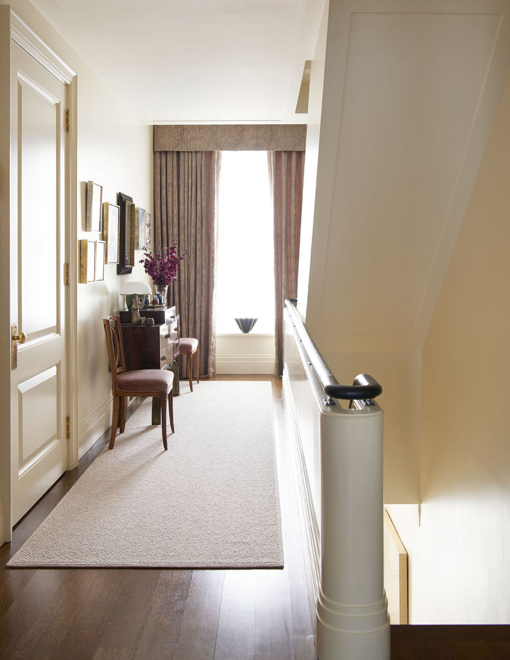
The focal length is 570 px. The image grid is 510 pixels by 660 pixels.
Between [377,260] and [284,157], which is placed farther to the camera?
[284,157]

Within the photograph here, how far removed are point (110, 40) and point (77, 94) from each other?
404 millimetres

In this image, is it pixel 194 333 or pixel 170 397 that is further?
pixel 194 333

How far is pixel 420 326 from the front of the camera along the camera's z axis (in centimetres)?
405

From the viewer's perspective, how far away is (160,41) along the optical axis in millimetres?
3688

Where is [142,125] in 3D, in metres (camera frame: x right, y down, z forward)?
(-1.15, -2.10, 5.88)

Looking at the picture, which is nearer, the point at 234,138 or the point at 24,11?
the point at 24,11

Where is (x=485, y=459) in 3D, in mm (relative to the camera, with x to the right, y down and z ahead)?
(1223, 688, 3035)

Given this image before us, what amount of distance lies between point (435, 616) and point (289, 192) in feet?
14.8

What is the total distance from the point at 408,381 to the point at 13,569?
9.38ft

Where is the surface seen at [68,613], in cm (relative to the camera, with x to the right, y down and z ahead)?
(-70, 106, 215)

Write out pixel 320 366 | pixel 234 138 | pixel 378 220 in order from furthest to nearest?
pixel 234 138 → pixel 378 220 → pixel 320 366

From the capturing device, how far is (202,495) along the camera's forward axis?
3.29 meters

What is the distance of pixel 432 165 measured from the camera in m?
3.15

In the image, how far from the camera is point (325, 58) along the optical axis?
8.96 ft

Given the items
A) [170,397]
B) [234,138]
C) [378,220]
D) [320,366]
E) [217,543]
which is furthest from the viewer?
[234,138]

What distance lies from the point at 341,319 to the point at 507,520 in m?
1.78

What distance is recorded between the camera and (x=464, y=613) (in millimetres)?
3229

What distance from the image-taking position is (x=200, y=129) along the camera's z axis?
642cm

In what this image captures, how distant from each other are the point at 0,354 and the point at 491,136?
2.71 metres

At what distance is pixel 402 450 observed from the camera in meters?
4.34

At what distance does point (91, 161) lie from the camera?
4.05 m

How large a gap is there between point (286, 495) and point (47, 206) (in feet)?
7.04
